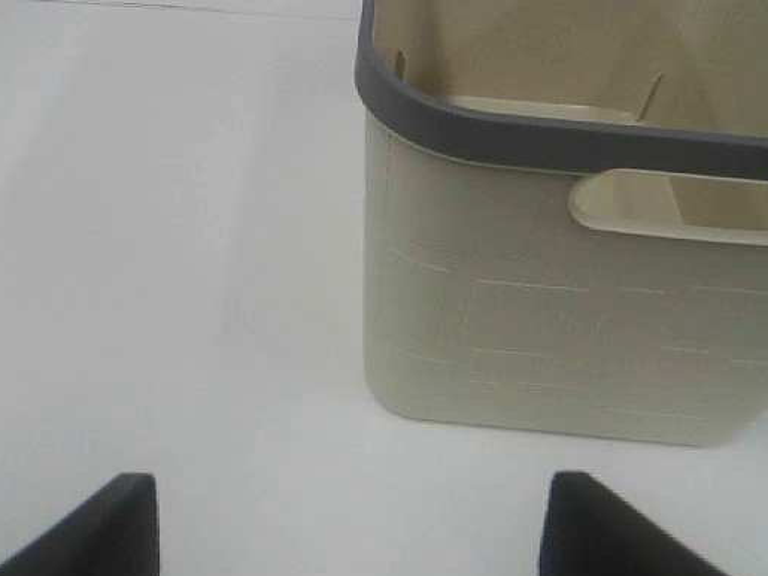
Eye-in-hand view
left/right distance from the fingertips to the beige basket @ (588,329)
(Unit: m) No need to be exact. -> 0.11 m to the right
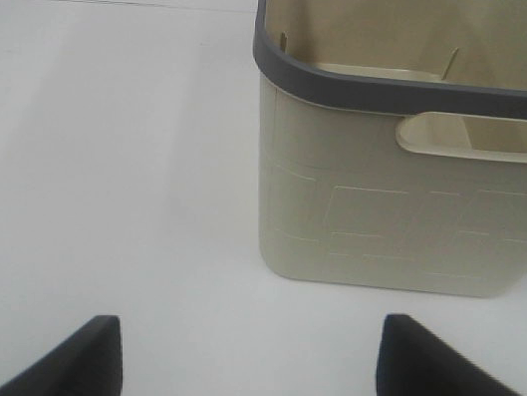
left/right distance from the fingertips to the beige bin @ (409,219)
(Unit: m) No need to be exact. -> 0.11 m to the right
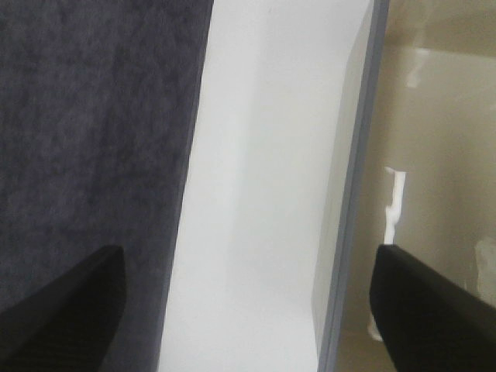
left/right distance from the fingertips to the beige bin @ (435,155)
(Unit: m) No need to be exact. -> 0.20 m to the right
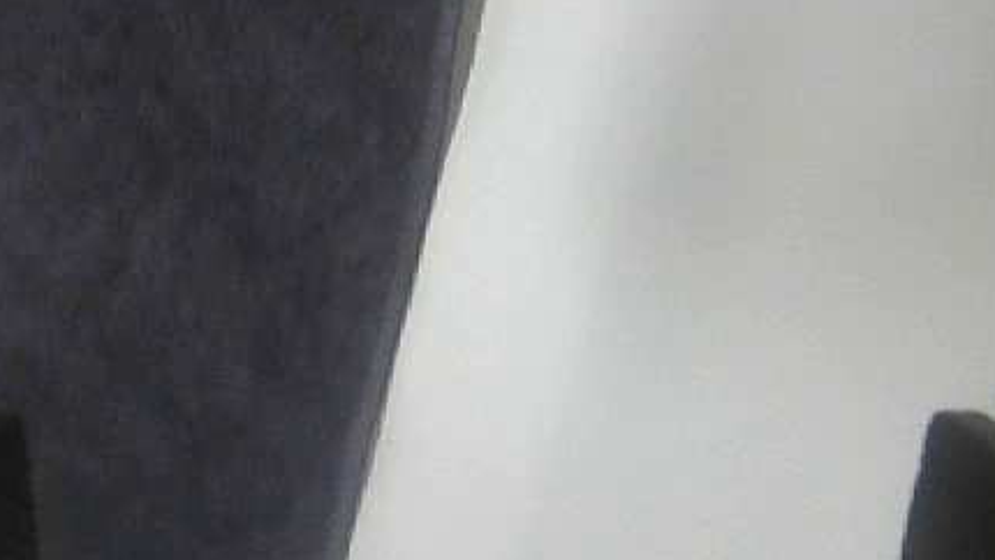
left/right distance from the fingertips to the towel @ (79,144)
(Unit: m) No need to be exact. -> 0.09 m to the left
